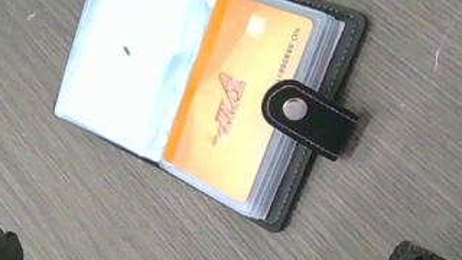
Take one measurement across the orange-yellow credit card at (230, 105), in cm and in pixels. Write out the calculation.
Real span ~ 8.5 cm
Opposite edges: (203, 180), (268, 4)
Apparent span = sqrt((268 - 203)**2 + (180 - 4)**2) = 188 px
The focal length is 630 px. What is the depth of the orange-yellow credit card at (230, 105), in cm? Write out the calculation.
Distance from the camera = focal length * real span / apparent span = 630 * 8.5 / 188 = 28.5 cm
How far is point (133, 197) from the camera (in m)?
0.34
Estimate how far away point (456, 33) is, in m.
0.25
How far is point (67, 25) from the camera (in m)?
0.36
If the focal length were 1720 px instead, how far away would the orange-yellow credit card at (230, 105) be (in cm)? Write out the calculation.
Distance from the camera = focal length * real span / apparent span = 1720 * 8.5 / 188 = 77.8 cm
